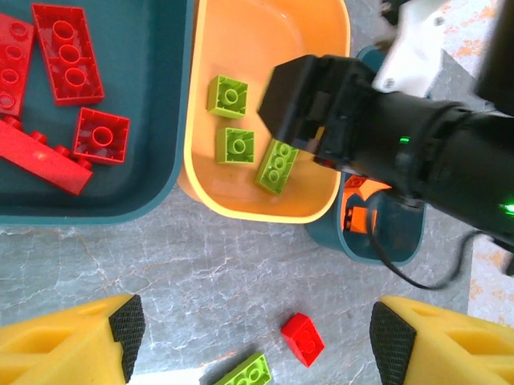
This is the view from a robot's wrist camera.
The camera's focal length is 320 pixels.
Should the gripper head right in the camera's view if it wants to get sideways closer to the red lego at x=61, y=26?
No
Could the gripper sweep through the whole right half of the photo and hit the red lego at x=61, y=26?
No
